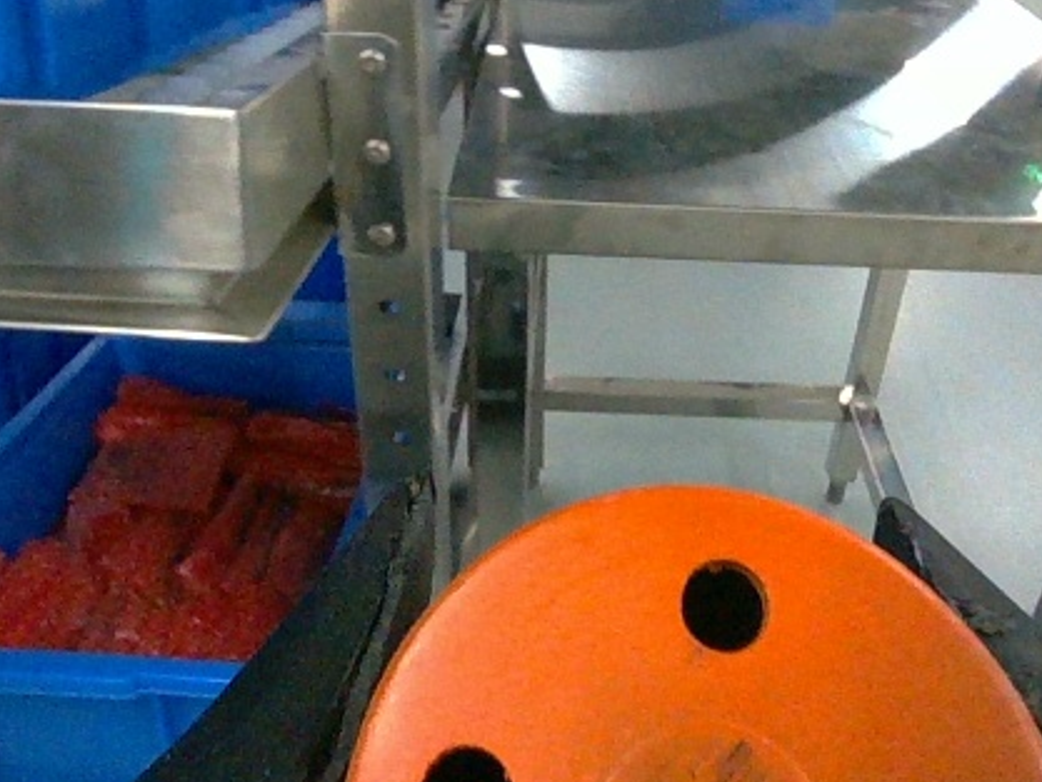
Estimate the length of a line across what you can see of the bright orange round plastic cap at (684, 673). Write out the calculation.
Physical size ≈ 4.0 cm
Opposite edges: (388, 673), (1003, 673)
Apparent size = 1003 − 388 = 615 px
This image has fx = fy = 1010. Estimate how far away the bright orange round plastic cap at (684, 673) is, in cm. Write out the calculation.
Depth = focal length × physical size ÷ apparent size = 1010 × 4.0 ÷ 615 = 6.6 cm
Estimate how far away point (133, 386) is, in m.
1.054
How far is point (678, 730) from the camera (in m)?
0.064
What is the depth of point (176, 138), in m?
0.391
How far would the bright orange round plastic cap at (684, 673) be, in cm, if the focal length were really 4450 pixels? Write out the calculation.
Depth = focal length × physical size ÷ apparent size = 4450 × 4.0 ÷ 615 = 28.9 cm
